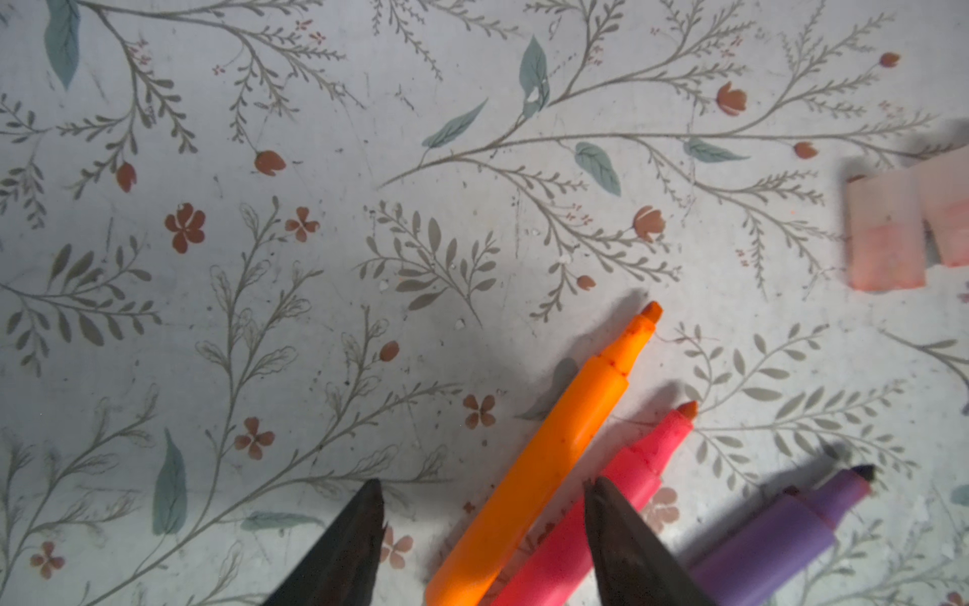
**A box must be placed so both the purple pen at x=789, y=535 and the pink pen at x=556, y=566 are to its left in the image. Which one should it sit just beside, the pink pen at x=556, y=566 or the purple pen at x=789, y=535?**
the purple pen

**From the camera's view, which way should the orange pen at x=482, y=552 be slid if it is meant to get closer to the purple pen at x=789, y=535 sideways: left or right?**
right

